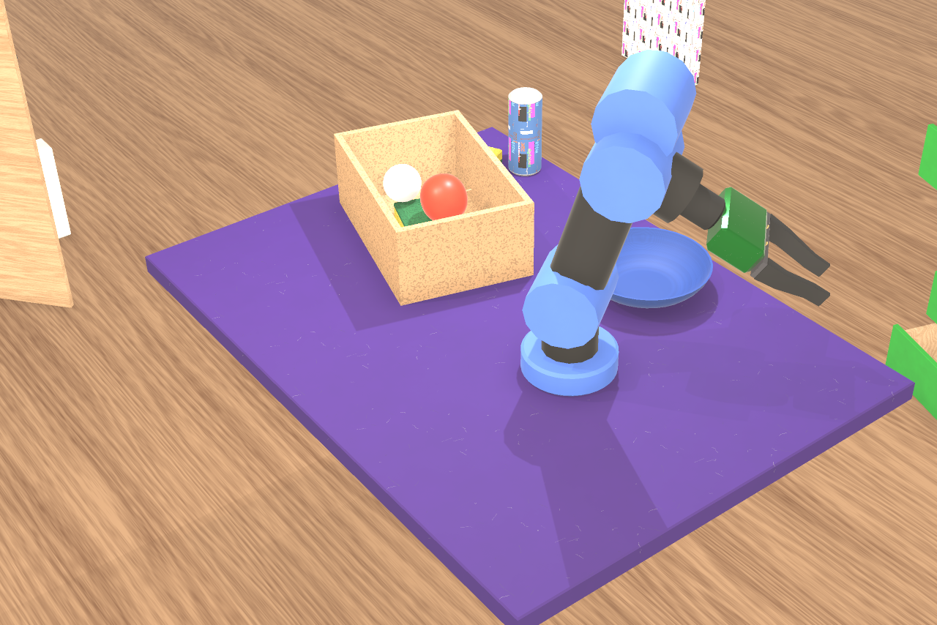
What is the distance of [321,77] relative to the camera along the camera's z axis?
444.3 centimetres

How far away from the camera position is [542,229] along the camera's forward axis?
2.043 m

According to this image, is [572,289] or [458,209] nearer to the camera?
[572,289]

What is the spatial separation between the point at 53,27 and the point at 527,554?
12.663ft

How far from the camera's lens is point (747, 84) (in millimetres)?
4341

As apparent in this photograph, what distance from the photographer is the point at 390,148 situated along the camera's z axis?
2.087 meters

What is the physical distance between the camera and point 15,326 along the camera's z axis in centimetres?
334.9

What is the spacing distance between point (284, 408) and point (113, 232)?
0.936 meters

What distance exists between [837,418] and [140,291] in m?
2.206

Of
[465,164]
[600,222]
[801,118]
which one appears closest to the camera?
[600,222]

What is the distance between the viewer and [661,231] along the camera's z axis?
1956 millimetres

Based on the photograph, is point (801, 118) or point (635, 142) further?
point (801, 118)

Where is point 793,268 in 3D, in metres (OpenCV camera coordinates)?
(0.832, -0.114, 3.490)

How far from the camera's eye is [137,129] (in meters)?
4.174

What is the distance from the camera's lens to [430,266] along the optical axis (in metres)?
1.871

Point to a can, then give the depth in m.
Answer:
[525,131], 2.122 m

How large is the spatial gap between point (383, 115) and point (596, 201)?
277.5 cm

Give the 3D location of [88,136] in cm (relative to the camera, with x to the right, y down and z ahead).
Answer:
(-115.7, -53.6, 414.2)
